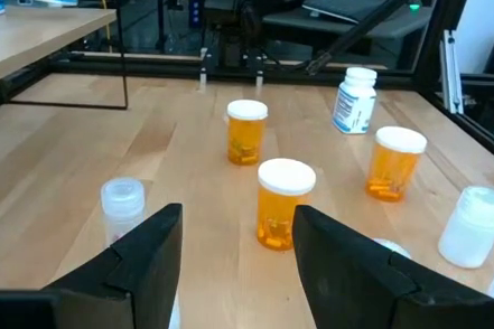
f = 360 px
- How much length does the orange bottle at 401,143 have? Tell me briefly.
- around 3.0 in
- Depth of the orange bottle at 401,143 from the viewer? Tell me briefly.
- 13.6 in, roughly.
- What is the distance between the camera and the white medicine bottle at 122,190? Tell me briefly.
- Depth: 10.7 in.
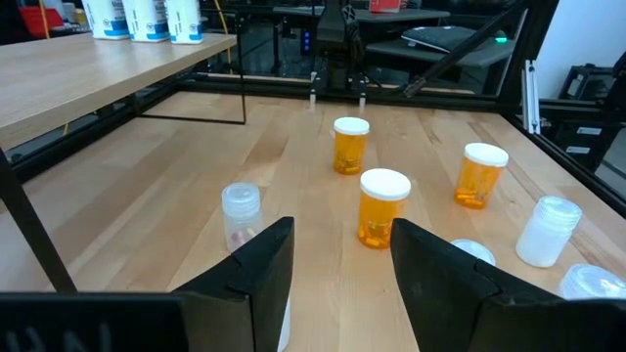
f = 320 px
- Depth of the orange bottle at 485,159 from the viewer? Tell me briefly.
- 13.4 in, roughly.
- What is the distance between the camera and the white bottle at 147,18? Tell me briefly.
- Depth: 15.6 in.
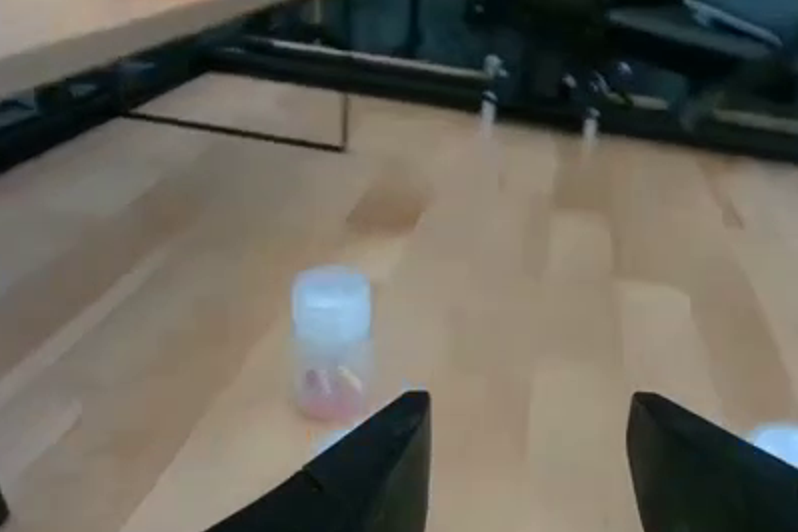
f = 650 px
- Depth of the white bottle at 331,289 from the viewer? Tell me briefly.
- 10.5 in, roughly.
